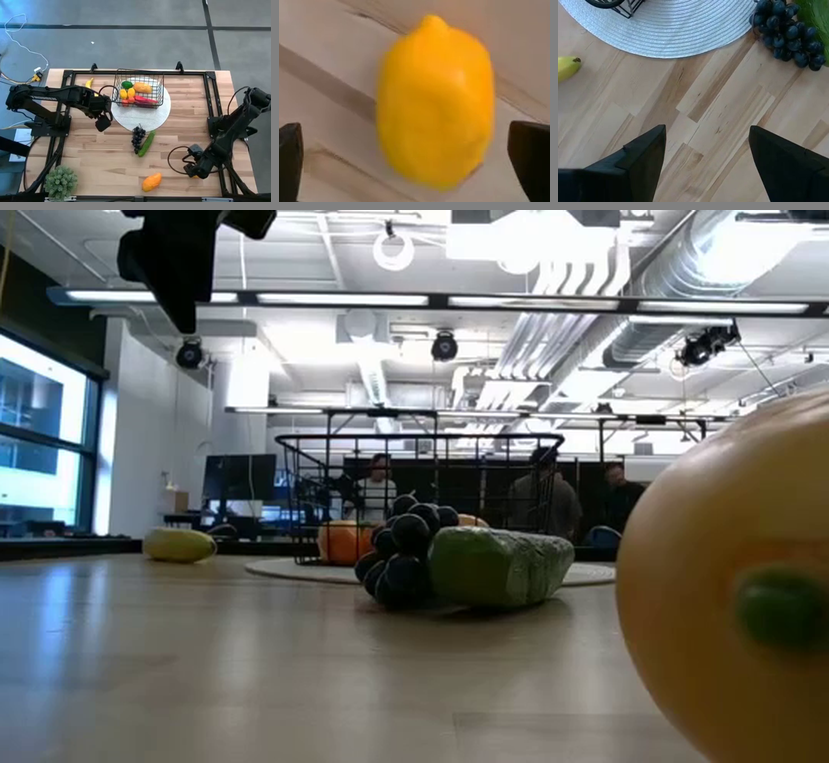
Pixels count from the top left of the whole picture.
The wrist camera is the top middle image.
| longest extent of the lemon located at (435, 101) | 6.6 cm |
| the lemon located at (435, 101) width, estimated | 4.3 cm |
